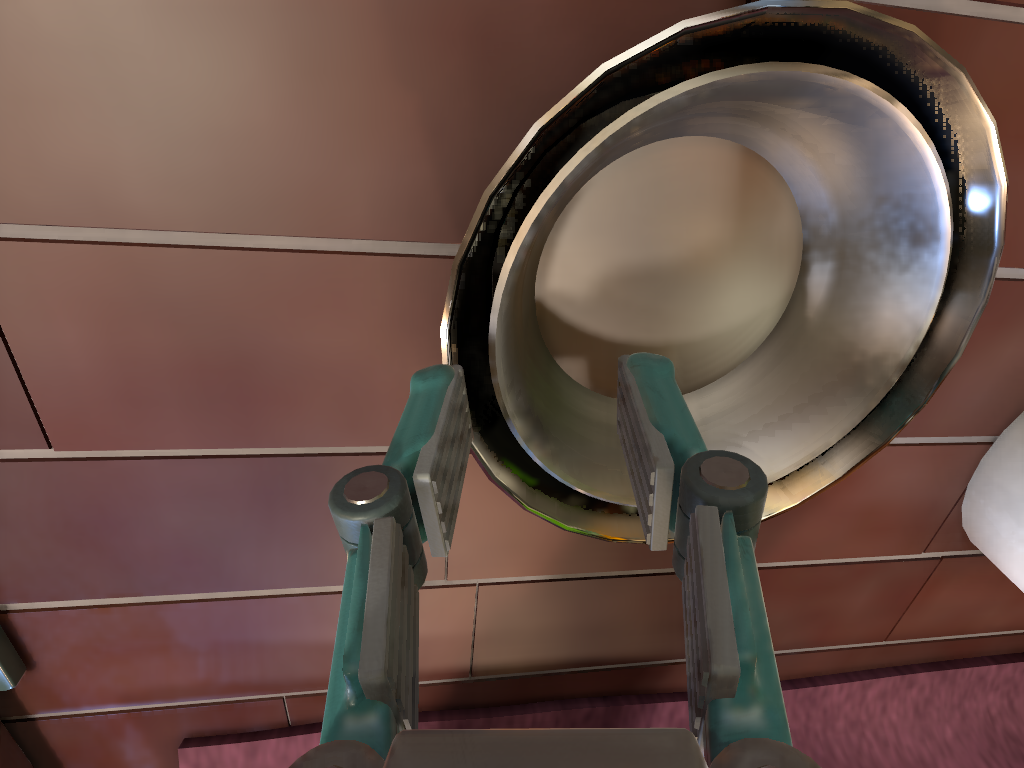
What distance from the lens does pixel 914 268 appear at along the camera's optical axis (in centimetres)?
17.9

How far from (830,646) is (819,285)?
0.308 meters

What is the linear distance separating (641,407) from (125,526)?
0.248 meters

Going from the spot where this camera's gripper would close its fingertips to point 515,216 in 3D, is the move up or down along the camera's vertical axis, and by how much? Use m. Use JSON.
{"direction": "up", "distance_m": 0.072}

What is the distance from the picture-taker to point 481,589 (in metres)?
0.303

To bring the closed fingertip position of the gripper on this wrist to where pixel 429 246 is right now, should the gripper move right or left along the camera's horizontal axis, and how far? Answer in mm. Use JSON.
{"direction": "left", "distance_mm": 38}

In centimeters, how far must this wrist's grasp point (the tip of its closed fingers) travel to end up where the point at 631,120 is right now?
8.0

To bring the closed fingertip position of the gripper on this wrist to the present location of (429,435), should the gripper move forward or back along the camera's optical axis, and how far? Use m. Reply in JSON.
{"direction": "back", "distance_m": 0.019}

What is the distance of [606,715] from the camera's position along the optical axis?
1.219 ft

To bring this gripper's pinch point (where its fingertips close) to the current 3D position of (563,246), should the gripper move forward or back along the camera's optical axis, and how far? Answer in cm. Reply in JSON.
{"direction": "forward", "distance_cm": 6.1}

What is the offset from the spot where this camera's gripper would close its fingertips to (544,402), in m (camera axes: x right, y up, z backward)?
(0.005, 0.004, -0.069)

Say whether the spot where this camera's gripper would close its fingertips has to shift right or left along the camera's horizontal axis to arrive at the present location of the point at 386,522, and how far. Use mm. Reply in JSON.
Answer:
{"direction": "left", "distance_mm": 30}

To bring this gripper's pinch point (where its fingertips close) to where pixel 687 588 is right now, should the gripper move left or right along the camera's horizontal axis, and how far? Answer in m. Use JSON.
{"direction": "right", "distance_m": 0.023}

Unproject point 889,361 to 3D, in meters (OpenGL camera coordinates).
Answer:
(0.134, 0.008, -0.193)

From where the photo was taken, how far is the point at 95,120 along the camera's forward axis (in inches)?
6.56

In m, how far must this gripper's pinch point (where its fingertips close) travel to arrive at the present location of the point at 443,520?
0.036

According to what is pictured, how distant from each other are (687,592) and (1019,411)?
31.0cm

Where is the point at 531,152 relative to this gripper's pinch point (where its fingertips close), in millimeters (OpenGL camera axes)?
(-3, 71, -4)

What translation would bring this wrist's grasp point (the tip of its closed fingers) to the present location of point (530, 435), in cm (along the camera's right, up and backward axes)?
(-0.1, -0.6, -5.0)

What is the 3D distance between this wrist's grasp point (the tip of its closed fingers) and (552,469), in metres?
0.060
